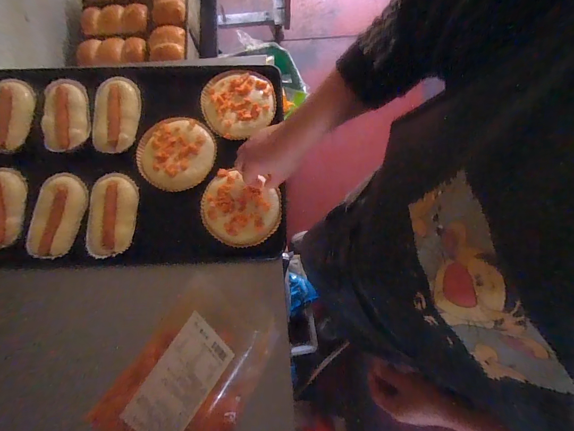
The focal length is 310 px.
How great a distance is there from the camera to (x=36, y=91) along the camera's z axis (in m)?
0.640

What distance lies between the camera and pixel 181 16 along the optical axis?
0.933m

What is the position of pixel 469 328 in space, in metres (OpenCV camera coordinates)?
(0.145, 0.090, 0.243)

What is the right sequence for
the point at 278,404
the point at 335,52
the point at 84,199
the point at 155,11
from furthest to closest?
the point at 335,52 > the point at 278,404 > the point at 155,11 > the point at 84,199

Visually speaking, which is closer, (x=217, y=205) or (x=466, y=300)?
(x=466, y=300)

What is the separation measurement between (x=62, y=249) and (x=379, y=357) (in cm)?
58.9

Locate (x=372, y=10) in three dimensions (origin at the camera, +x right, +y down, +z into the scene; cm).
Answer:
(49.0, -117.6, 175.1)

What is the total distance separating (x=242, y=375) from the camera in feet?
1.478

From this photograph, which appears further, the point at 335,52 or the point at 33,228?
the point at 335,52

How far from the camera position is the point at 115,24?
2.991 ft

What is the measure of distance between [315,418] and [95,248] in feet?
2.796

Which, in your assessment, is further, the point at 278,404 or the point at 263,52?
the point at 263,52

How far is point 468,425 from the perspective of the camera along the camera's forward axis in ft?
1.346

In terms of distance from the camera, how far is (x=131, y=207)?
1.858 ft

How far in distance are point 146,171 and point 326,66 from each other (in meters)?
1.470

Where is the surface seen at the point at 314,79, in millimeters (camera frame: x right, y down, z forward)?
(160, -781, 1747)

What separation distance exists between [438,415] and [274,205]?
1.348 feet

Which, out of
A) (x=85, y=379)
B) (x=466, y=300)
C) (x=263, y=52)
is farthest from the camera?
(x=263, y=52)

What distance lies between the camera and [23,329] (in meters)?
0.543

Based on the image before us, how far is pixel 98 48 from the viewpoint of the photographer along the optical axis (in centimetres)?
86.1

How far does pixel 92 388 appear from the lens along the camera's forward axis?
1.701 ft

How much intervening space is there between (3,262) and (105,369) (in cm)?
29.1

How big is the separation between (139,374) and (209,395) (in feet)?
0.472
